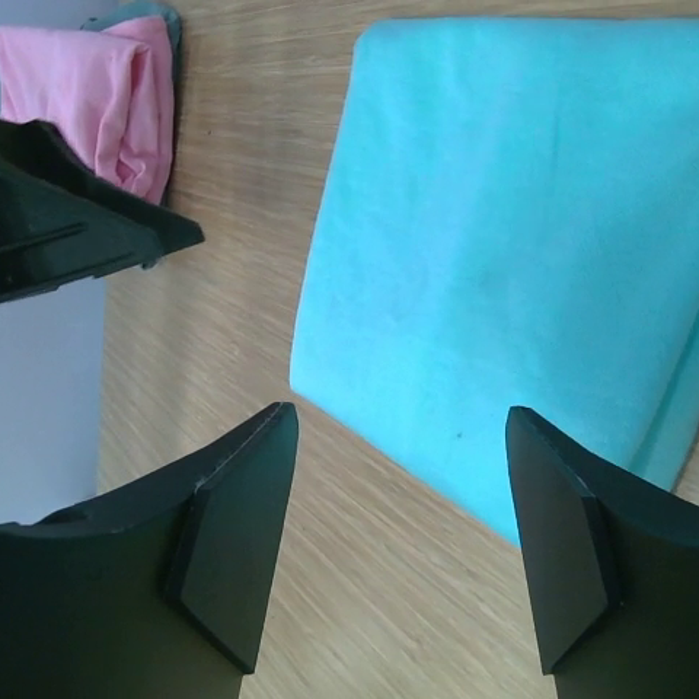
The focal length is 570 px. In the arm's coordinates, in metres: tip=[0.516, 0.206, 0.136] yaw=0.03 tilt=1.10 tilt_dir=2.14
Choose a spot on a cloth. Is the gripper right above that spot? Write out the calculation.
Cloth: pixel (562, 197)
Spot straight below the gripper: (558, 399)
Offset right in the image: about -0.001 m
Offset up in the image: about 0.073 m
Image right, in the arm's axes = (cos(yaw), sin(yaw)) = (cos(0.03), sin(0.03)) = (1.000, 0.030)
Image up, in the arm's axes = (-sin(yaw), cos(yaw)) = (-0.030, 1.000)
Move = offset right * image right + offset up * image up = -0.001 * (1.000, 0.030) + 0.073 * (-0.030, 1.000) = (-0.003, 0.073) m
Goal = tip + move = (0.516, 0.206) + (-0.003, 0.073) = (0.513, 0.279) m
Distance to move = sqrt((-0.003)^2 + 0.073^2) = 0.073 m
Lined up (within 0.02 m)? 0.073 >= 0.02, so no
